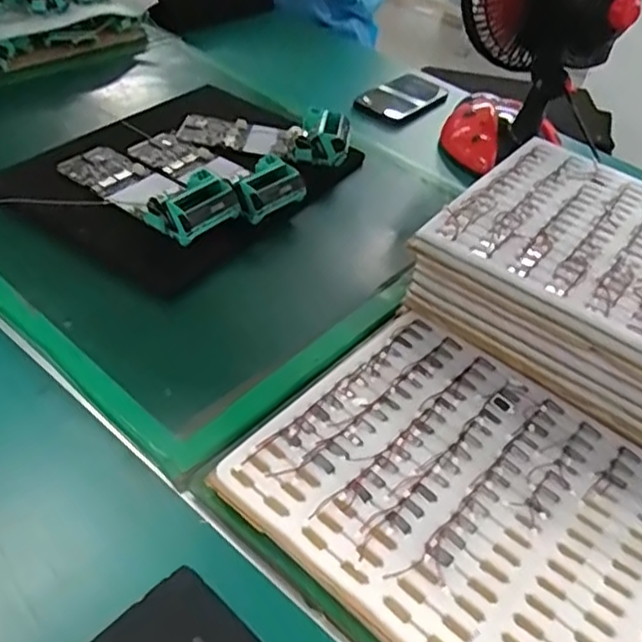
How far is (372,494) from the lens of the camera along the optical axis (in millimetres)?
420

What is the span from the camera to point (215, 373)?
59.1 centimetres

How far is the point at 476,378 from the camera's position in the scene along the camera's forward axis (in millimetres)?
512

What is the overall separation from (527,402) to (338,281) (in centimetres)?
26.1

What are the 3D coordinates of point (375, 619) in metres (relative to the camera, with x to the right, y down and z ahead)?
(0.031, 0.170, 0.369)

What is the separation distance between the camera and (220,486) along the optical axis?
41.4 centimetres

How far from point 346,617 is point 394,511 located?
69 millimetres

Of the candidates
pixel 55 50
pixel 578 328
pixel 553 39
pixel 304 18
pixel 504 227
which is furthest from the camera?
pixel 304 18

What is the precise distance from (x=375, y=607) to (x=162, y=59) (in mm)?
738

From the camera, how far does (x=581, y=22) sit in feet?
2.118

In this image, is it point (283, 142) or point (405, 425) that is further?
point (283, 142)

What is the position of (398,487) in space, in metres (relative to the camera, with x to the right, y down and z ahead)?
(0.051, 0.110, 0.427)

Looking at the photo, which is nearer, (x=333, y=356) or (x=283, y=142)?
(x=333, y=356)

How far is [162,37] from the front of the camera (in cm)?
84.8

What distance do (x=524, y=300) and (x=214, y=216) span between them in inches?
10.93

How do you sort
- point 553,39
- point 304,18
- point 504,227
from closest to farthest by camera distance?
point 504,227, point 553,39, point 304,18

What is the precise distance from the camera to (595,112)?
1.186 meters

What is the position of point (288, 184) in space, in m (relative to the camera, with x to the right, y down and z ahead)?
(-0.031, -0.131, 0.621)

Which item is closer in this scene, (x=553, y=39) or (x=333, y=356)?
(x=333, y=356)

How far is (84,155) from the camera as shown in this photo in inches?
25.02

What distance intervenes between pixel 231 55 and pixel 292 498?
0.791 meters

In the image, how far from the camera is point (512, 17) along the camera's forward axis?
69.1 centimetres

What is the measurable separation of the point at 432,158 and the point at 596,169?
0.285 m
